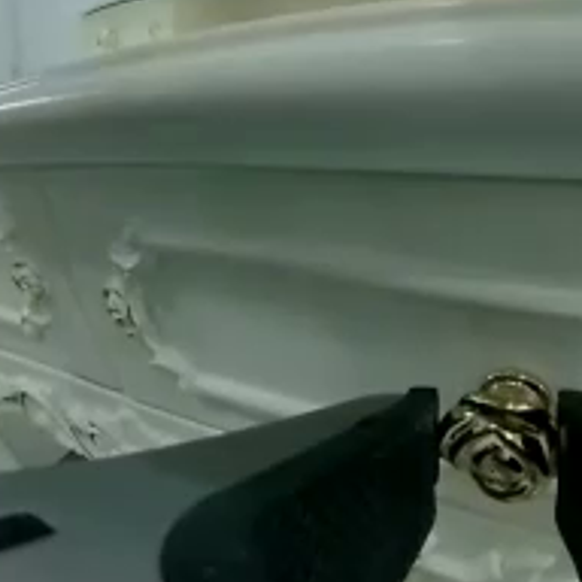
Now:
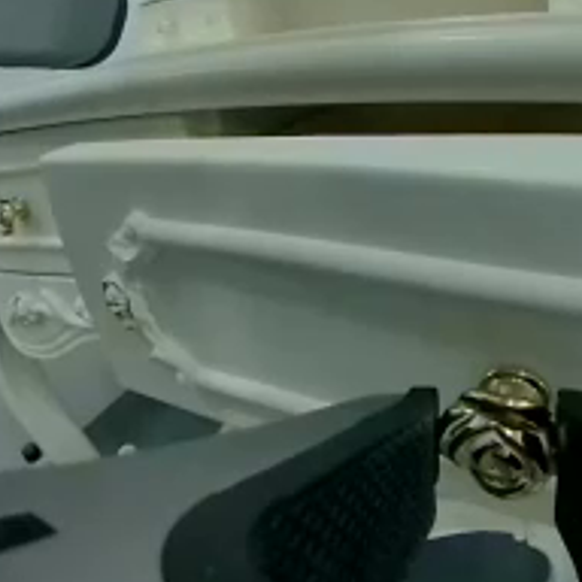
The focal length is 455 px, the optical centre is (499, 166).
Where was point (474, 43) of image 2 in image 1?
[373, 55]
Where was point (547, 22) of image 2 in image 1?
[527, 4]
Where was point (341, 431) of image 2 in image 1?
on the gripper
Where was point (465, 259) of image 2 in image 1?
moved
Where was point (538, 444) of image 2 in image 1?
on the gripper
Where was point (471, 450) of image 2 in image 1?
on the gripper
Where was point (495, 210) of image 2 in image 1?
moved
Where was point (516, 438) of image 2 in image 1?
on the gripper
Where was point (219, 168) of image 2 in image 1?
moved
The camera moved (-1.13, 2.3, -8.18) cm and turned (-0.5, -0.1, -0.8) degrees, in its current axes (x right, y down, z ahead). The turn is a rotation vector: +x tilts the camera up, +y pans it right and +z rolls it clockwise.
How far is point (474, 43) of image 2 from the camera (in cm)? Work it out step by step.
Match in image 1: (373, 55)
Lens distortion: small
Corrected for the turn = (373, 55) rotated by (0.5, 0.1, 0.8) degrees = (375, 49)
Parallax in x = 375 − 474 = -99 px
Pixels from centre = 375 − 499 = -124 px
Depth = (focal length × move right − pixels from centre × move ahead) / parallax = (455 × (-1.13) − (-124) × (-8.18)) / (-99) = (-514.15 − 1014.32) / (-99) = -1528.47 / (-99) = 15.4 cm
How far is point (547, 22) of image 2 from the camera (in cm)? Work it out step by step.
Match in image 1: (527, 4)
Lens distortion: small
Corrected for the turn = (527, 4) rotated by (0.5, 0.1, 0.8) degrees = (530, 0)
Parallax in y = 0 − 22 = -22 px
Pixels from centre = 0 − 166 = -166 px
Depth = (focal length × move down − pixels from centre × move ahead) / parallax = (455 × 2.3 − (-166) × (-8.18)) / (-22) = (1046.5 − 1357.88) / (-22) = -311.38 / (-22) = 14.2 cm
